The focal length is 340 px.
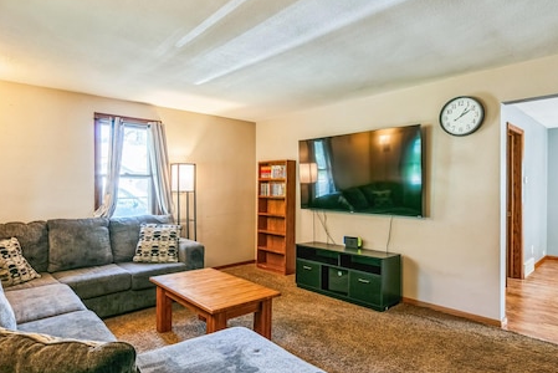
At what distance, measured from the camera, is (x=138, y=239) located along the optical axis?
3.87 meters

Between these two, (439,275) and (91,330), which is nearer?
(91,330)

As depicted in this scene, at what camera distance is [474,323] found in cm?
327

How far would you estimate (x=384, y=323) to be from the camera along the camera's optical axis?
3.23m

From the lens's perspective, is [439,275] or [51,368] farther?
[439,275]

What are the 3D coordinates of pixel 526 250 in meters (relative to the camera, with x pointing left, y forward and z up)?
(-3.54, 5.11, -0.92)

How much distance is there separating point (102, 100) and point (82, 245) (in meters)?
1.76

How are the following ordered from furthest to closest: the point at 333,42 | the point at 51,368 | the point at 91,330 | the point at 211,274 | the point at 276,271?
the point at 276,271, the point at 211,274, the point at 333,42, the point at 91,330, the point at 51,368

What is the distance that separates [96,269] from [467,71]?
13.3ft

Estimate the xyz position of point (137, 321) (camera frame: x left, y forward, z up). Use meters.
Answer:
(1.31, 3.14, -1.24)

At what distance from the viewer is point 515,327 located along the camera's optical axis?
3.20 metres

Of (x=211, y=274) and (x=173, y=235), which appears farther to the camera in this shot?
(x=173, y=235)

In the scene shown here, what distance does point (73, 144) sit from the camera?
3867 mm

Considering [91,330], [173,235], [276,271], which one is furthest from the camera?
[276,271]

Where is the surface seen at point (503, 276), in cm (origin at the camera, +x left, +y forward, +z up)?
(-208, 330, -83)

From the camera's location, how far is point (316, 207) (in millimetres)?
4613

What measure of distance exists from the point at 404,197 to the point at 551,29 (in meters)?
1.84

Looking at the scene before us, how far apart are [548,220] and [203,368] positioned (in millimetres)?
6780

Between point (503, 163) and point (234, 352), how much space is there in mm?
2953

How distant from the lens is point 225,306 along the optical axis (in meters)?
2.40

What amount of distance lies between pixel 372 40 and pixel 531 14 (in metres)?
0.95

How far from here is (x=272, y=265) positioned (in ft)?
17.2

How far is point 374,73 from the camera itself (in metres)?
3.31
